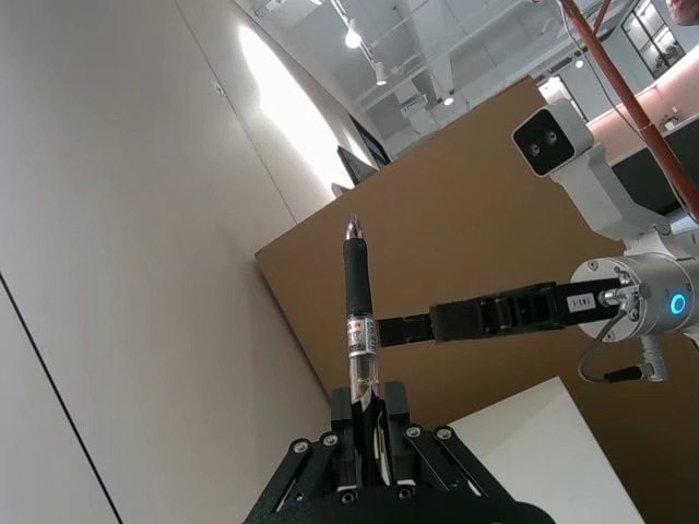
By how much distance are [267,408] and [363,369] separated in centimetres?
70.5

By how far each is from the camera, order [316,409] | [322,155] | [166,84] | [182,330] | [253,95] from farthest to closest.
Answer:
[322,155]
[253,95]
[166,84]
[316,409]
[182,330]

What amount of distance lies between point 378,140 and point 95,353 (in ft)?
15.27

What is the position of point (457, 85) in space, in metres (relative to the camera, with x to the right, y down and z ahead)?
(1.214, -1.951, 4.921)

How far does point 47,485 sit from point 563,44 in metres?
5.61

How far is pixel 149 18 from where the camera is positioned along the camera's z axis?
126.0 cm

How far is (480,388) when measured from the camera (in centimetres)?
85.5

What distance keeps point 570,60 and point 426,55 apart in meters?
1.84

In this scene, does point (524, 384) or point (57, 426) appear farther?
point (524, 384)

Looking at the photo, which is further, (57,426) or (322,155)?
(322,155)

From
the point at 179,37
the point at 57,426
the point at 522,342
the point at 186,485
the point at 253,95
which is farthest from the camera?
the point at 253,95

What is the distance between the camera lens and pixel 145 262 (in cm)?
73.4

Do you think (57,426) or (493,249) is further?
(493,249)

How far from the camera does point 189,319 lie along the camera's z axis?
29.79 inches

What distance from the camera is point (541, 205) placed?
31.44 inches

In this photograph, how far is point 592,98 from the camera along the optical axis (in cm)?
491.0

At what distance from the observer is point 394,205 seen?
901 mm

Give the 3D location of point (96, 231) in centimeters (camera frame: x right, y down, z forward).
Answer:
(-40.2, -3.7, 67.4)

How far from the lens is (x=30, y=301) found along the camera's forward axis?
0.53m

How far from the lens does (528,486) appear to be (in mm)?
553

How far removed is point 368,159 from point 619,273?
3563 mm

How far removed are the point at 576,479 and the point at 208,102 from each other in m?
1.31

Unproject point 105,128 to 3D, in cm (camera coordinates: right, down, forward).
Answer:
(-47.5, -24.6, 82.4)
